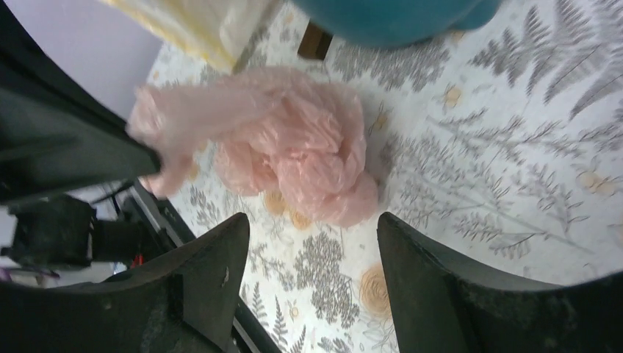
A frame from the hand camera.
Q1. Let me know the depth of pixel (72,115). [cm] A rough figure will do. Use a full sentence.
A1. From where the picture was taken, pixel (72,115) is about 14 cm away.

Q2. Find how much deeper pixel (151,57) is than pixel (373,298) in this image. [cm] A rough figure will do. Use a full sentence.
A2. The distance from the camera to pixel (151,57) exceeds that to pixel (373,298) by 40 cm.

Q3. Give me the direct distance from pixel (246,111) to pixel (471,329). [cm] A rough figure will do. Use a full sentence.
A3. Measured in 3D, the distance from pixel (246,111) to pixel (471,329) is 15 cm.

